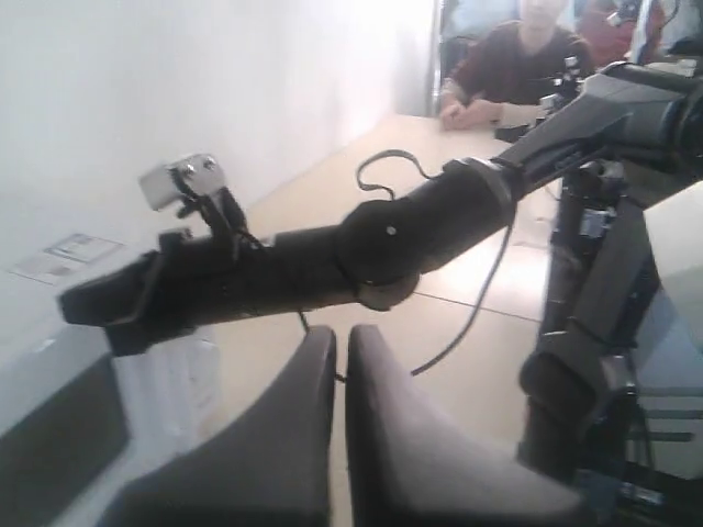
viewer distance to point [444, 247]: 0.36 m.
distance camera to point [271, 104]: 1.39 m.
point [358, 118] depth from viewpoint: 1.98 m.
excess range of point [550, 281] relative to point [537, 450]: 0.53 m.
